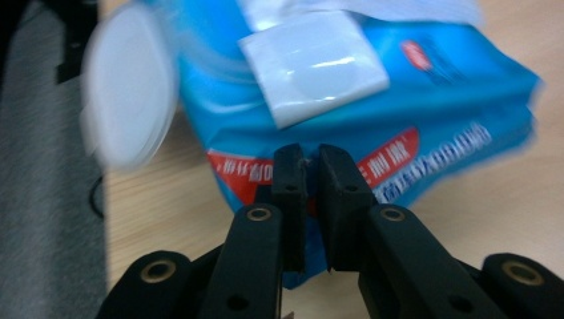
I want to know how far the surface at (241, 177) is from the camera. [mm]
Approximately 104 mm.
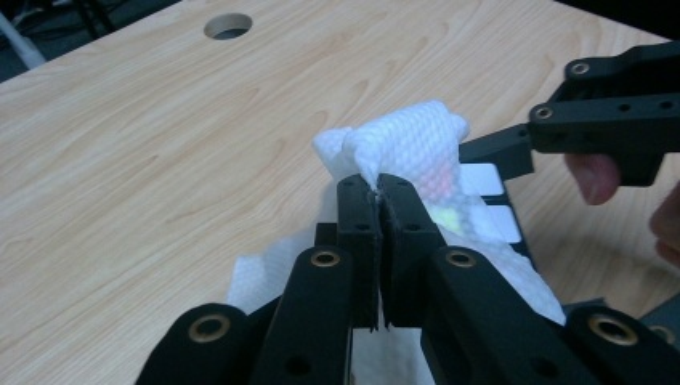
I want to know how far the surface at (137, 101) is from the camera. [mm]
Approximately 294 mm.
